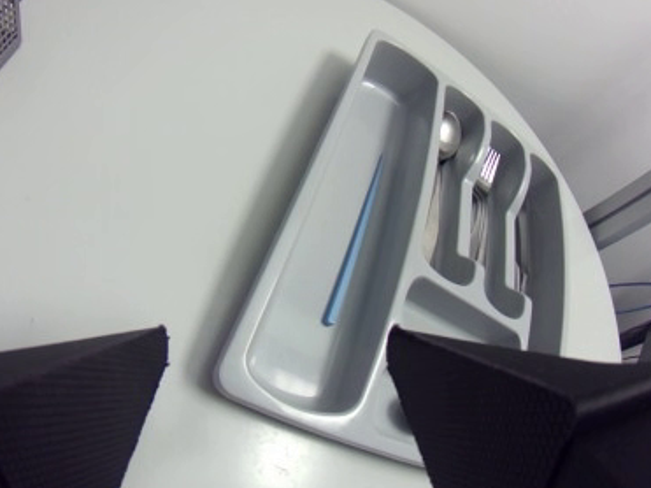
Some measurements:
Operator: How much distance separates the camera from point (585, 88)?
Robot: roughly 59.4 centimeters
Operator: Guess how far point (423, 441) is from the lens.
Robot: roughly 8.6 centimeters
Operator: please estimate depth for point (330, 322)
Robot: roughly 26.5 centimeters
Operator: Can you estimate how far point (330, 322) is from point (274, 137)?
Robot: roughly 15.4 centimeters
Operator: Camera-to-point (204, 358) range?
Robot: roughly 22.2 centimeters
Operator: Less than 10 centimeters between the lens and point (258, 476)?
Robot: no
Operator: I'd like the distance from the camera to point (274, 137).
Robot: roughly 31.6 centimeters
